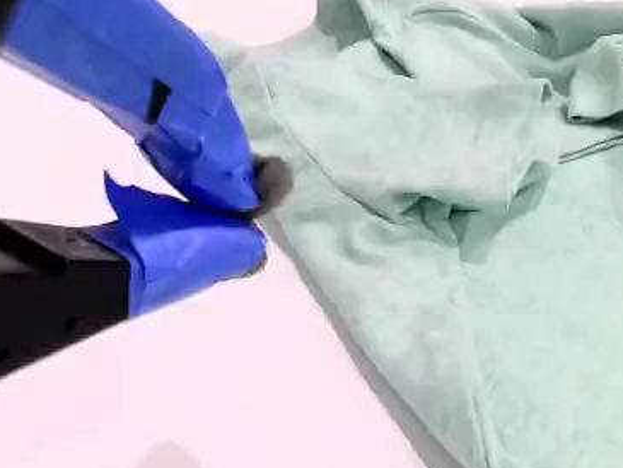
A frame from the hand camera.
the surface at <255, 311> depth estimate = 0.180 m
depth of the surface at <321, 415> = 0.154 m
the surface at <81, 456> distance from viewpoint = 0.149 m
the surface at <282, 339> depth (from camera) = 0.172 m
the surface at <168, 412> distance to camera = 0.156 m
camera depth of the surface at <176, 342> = 0.173 m
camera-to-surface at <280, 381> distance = 0.162 m
